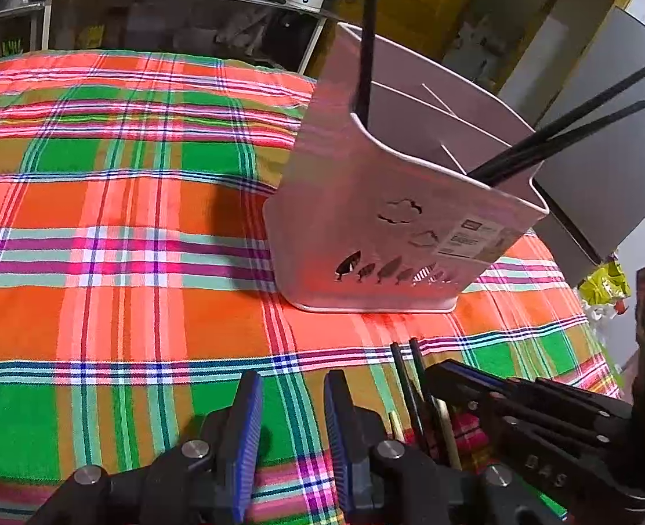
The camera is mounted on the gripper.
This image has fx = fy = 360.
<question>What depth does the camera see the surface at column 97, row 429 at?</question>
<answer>11.6 centimeters.</answer>
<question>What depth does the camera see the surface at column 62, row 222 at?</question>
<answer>16.7 centimeters.</answer>
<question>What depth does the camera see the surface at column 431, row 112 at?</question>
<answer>17.5 centimeters.</answer>
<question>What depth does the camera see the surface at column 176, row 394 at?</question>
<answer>14.3 centimeters.</answer>
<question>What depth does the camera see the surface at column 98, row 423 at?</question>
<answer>11.8 centimeters.</answer>
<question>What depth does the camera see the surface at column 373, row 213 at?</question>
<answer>16.5 centimeters.</answer>
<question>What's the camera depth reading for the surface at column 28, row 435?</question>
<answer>9.7 centimeters.</answer>
